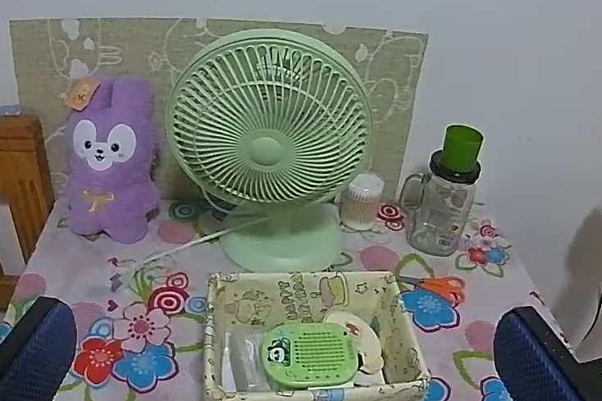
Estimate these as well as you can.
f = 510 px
Once the picture is given a quarter turn to the left, is the green desk fan positioned higher or lower than the purple plush? higher
For someone facing the lens head-on, which arm, left or right, could reach the purple plush without crossing their body? right
